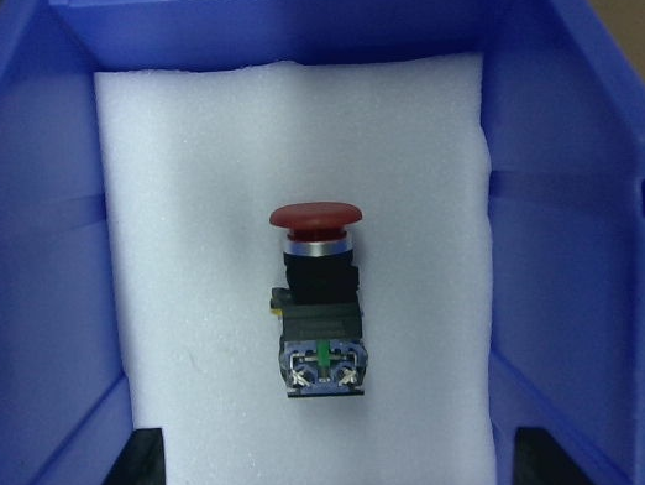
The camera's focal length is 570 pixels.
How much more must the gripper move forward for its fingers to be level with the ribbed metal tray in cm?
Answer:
I'd need a view that shows the ribbed metal tray, and this one doesn't.
Find a red button. Give the pixel, then the depth in cm.
Answer:
(320, 293), 23 centimeters
